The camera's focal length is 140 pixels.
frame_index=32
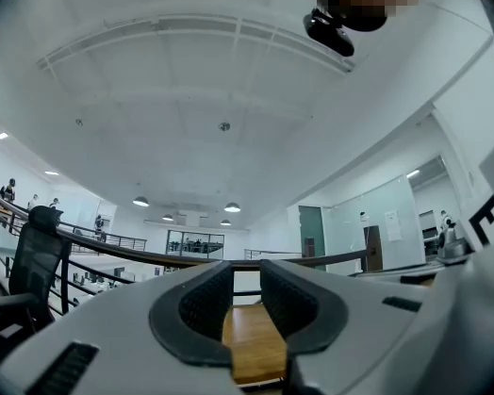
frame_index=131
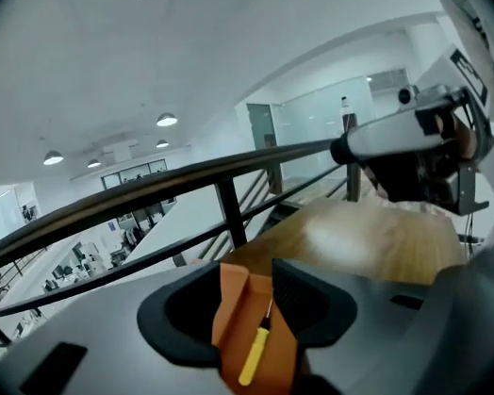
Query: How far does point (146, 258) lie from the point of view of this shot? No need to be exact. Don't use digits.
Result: Thirty-seven centimetres
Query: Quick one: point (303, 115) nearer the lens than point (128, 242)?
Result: Yes
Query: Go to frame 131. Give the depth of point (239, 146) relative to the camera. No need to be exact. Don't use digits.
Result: Three hundred fifty-eight centimetres
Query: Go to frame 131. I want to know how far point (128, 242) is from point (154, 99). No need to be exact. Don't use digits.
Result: Six hundred eighteen centimetres
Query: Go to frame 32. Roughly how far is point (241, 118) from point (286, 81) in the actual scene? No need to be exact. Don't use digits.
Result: One hundred ten centimetres
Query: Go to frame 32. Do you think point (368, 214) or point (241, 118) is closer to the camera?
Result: Point (241, 118)
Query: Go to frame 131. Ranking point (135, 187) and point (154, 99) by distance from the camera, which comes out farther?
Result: Point (154, 99)
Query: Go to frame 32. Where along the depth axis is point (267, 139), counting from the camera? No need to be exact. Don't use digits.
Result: Three hundred sixteen centimetres
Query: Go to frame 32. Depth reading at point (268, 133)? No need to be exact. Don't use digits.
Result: Three hundred one centimetres
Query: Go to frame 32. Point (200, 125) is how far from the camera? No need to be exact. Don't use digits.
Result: Two hundred seventy-eight centimetres
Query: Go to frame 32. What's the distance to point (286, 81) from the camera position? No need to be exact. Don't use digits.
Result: One hundred eighty-nine centimetres
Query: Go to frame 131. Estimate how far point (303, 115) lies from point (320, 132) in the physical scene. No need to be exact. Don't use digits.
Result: Seventy centimetres
